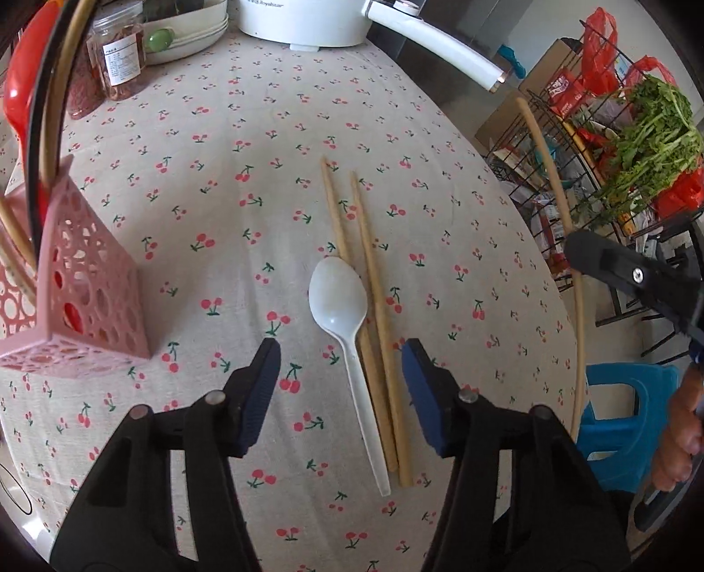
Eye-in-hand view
How far is the point at 346,200 from me, looking through this camera, in mm? 206
At what distance from the camera does the point at 155,260 appear, in mm? 150
The point at 461,374: more than 270 millimeters from the lens or not? Write 1 for yes and 0 for no. 0
What's farther from the viewpoint: the point at 469,277 or the point at 165,408? point at 469,277
Need the farther of the point at 329,327 and the point at 553,396 from the camera. point at 553,396
